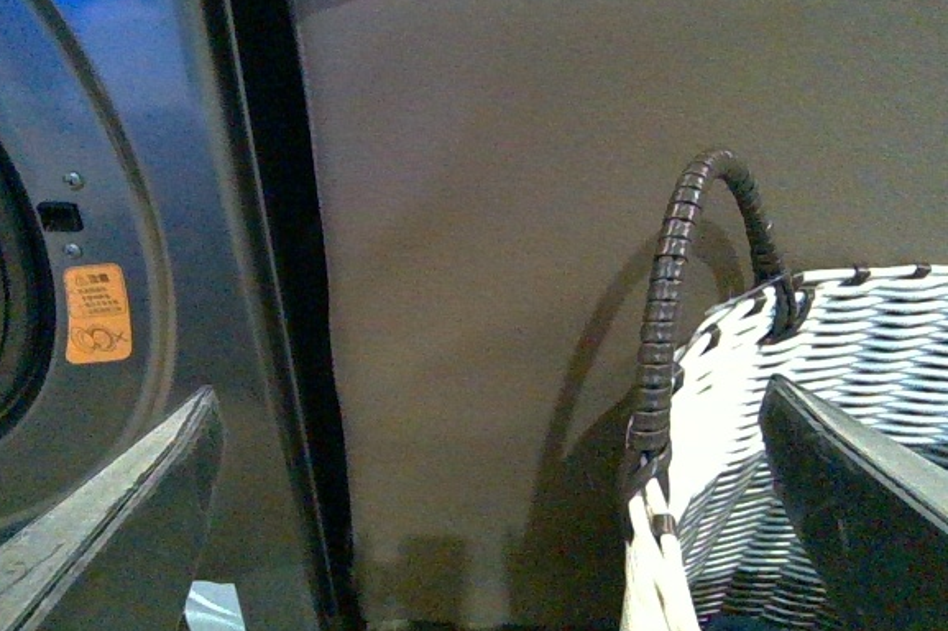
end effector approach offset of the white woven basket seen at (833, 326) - 19.5 centimeters
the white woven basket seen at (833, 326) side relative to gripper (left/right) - right
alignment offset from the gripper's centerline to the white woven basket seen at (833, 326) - right 20.3 centimeters, then down 13.1 centimeters
